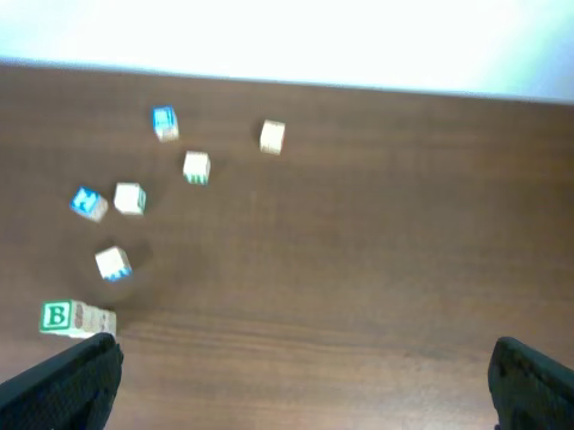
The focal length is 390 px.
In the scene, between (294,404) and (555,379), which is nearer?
(555,379)

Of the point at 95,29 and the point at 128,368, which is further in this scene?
the point at 95,29

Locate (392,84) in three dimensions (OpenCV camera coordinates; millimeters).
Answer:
(176, -217, 635)

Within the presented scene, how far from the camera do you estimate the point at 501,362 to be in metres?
0.09

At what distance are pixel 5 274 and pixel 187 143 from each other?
30.0 centimetres

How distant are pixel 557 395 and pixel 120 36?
65.7cm

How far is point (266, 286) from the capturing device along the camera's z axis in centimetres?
52.9

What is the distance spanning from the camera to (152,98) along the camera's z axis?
0.62 metres

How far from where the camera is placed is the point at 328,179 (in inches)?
22.98

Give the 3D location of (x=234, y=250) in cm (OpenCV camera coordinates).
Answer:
(-7.2, 4.9, 54.5)

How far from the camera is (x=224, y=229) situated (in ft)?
1.82

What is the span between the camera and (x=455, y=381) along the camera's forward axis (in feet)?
1.61

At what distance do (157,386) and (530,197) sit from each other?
59.5 cm

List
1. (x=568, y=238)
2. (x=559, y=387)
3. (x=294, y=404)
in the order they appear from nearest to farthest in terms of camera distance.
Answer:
(x=559, y=387) → (x=294, y=404) → (x=568, y=238)

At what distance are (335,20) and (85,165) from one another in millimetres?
415

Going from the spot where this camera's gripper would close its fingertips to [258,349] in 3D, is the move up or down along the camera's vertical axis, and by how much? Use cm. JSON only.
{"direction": "down", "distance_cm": 13.9}

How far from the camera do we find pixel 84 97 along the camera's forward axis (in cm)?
62.3

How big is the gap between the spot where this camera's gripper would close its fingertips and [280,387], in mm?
433

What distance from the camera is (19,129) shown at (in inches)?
23.70

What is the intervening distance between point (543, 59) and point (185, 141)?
0.55 m

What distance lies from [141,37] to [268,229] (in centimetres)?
33.9

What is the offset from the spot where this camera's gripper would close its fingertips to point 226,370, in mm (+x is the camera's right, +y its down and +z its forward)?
(-79, 162, 398)

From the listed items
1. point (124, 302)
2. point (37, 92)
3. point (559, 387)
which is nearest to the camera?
point (559, 387)

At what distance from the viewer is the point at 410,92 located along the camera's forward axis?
641mm

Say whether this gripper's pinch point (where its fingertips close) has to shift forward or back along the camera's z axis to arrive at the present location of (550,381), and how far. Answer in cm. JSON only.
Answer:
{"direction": "back", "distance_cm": 2.4}

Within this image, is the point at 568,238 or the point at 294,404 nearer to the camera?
the point at 294,404

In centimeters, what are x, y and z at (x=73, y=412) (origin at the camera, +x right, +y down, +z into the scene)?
(-4.4, 4.1, 8.1)
